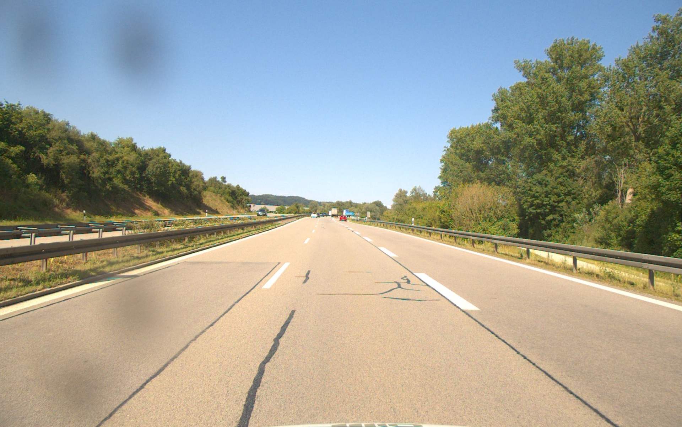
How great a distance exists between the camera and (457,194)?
249ft

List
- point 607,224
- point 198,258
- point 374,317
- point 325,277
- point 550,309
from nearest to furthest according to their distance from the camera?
point 374,317 < point 550,309 < point 325,277 < point 198,258 < point 607,224

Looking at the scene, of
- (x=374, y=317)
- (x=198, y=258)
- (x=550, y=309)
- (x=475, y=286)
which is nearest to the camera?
(x=374, y=317)

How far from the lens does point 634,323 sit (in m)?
8.43

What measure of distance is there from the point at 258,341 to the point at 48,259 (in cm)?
679

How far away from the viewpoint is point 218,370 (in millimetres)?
5688

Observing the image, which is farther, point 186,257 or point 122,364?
point 186,257

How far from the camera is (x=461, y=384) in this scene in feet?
17.0

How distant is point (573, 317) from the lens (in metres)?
8.87

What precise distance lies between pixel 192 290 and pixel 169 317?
2.83 m

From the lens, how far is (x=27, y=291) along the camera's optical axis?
10.0 meters

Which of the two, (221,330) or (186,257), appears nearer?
(221,330)

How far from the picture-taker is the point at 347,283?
42.1ft

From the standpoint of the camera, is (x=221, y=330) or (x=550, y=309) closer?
(x=221, y=330)

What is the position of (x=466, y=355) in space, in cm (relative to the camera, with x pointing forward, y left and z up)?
(640, -133, -155)

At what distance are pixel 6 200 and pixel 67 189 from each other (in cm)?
1048

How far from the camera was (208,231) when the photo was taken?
86.8 feet

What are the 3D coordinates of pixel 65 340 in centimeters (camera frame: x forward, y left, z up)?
(695, 341, -150)

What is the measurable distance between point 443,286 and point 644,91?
252 feet

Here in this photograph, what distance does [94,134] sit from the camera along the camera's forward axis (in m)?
73.7

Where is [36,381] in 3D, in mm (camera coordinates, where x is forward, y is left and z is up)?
(5250, 2841, -1497)

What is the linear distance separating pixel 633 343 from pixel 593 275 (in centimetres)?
875

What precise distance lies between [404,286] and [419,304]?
2.42m
